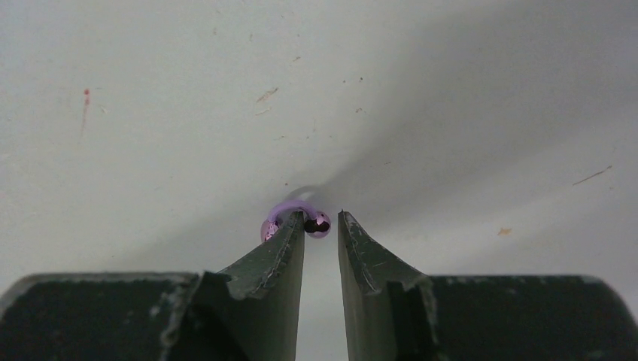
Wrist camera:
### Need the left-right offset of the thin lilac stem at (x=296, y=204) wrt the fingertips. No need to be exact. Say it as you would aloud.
Left eleven millimetres

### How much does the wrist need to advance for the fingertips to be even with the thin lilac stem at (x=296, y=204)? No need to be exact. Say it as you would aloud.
Six millimetres

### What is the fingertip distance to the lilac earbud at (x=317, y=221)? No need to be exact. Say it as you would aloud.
Seven millimetres

